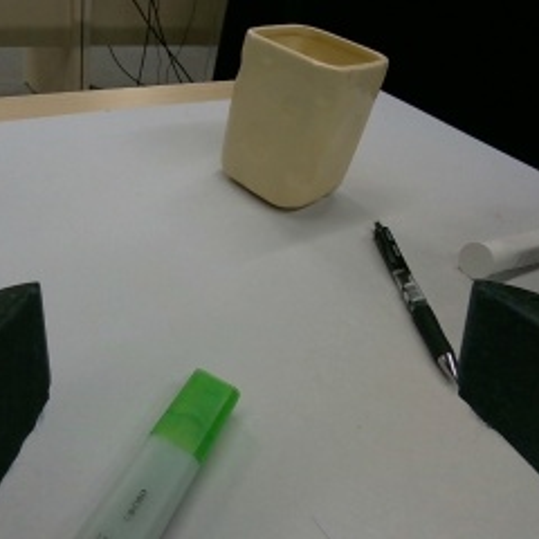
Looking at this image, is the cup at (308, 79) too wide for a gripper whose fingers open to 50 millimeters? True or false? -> true
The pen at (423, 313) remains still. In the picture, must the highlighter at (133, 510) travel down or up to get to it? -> up
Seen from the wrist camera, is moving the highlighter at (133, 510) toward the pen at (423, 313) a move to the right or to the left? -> right
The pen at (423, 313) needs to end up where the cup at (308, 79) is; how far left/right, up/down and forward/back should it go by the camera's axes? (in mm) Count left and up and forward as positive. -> 65, 147, 17
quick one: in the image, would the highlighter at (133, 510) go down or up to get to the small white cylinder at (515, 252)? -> up
